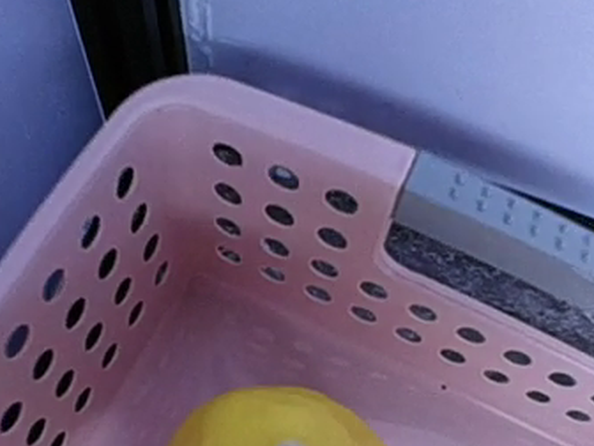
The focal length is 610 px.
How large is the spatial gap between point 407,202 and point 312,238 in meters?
0.03

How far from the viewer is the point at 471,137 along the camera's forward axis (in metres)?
0.23

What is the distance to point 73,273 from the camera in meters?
0.13

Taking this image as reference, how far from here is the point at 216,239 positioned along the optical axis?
0.18m

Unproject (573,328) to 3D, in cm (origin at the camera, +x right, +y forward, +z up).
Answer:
(6.8, 13.6, -2.4)

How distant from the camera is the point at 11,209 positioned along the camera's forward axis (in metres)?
0.20

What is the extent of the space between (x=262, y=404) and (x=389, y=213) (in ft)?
0.18

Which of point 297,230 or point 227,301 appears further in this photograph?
point 227,301

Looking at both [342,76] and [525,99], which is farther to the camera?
[342,76]

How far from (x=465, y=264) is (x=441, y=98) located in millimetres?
103

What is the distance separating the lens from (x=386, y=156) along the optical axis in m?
0.13

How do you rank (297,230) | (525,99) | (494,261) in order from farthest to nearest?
1. (525,99)
2. (297,230)
3. (494,261)

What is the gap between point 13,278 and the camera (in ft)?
0.37

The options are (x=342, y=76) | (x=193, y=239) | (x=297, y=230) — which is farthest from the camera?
(x=342, y=76)

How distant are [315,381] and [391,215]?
2.84 inches

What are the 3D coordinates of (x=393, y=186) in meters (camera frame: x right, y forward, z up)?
(0.021, 0.130, 0.008)

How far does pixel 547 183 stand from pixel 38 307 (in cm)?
20.1

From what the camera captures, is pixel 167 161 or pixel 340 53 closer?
pixel 167 161

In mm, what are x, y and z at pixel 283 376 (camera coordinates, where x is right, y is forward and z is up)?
(-4, 185, -48)

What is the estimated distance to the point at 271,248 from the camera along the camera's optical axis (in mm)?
171

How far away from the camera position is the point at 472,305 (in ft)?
0.49

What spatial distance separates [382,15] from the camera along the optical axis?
0.661ft

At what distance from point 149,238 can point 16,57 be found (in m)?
0.08
